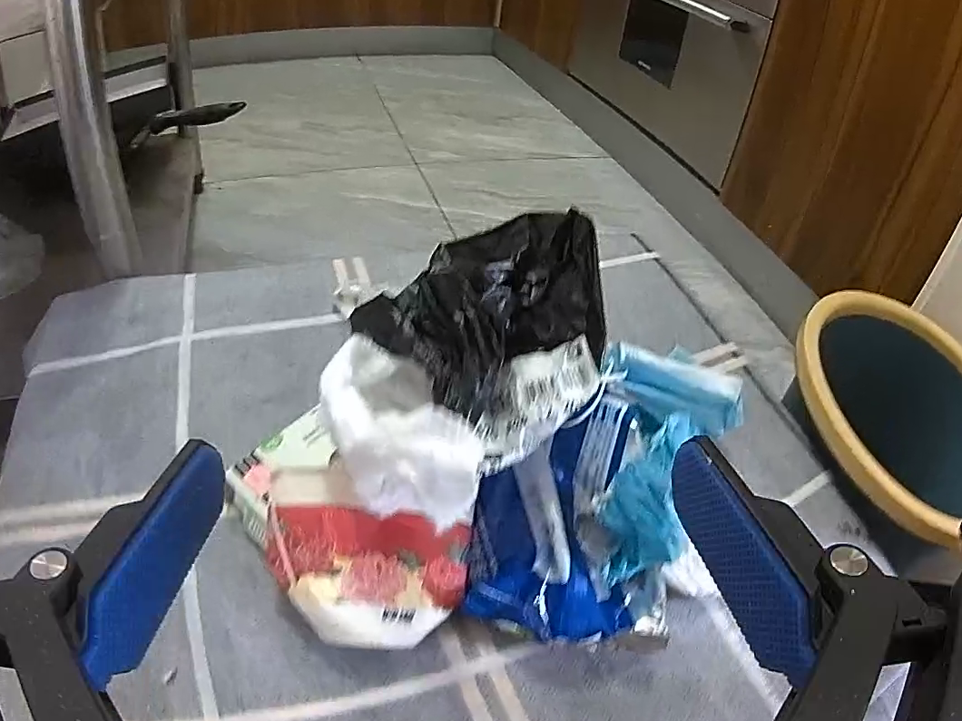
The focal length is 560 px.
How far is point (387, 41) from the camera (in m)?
1.576
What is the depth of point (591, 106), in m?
1.229
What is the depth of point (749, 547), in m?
0.075
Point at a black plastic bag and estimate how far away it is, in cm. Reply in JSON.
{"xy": [518, 287], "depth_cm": 26.3}
